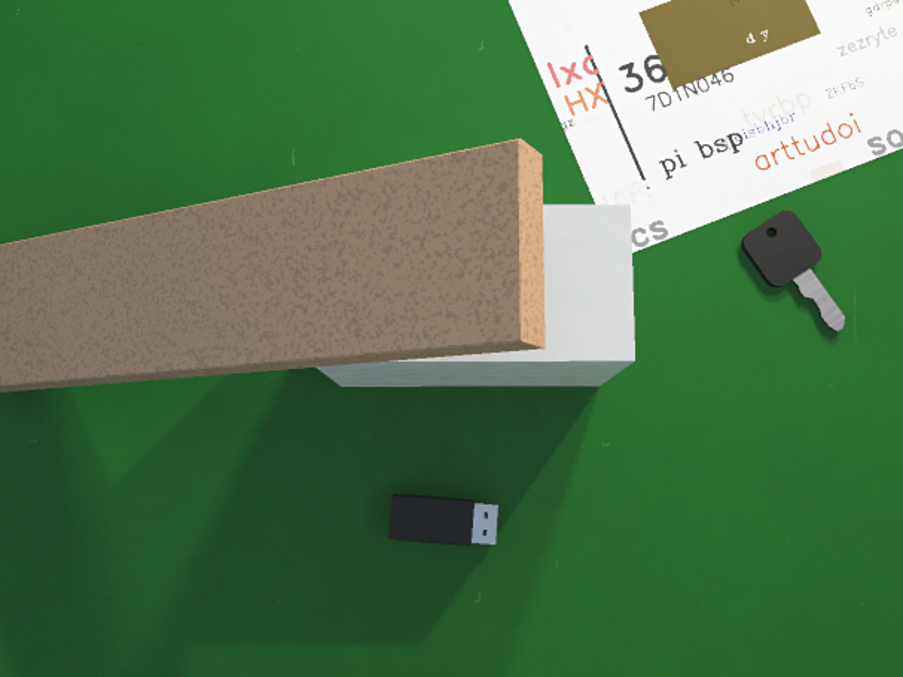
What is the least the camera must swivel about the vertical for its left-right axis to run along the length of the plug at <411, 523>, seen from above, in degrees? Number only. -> 5
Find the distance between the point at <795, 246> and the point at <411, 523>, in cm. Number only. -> 17.8
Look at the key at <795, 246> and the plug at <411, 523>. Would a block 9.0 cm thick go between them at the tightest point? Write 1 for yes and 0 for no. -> 1
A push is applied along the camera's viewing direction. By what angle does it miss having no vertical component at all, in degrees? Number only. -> 81
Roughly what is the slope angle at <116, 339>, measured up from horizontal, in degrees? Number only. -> 29
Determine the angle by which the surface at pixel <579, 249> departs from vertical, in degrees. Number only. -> 90
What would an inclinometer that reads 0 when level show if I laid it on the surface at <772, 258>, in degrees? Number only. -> 0
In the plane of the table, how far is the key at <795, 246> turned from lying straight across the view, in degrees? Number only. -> 57
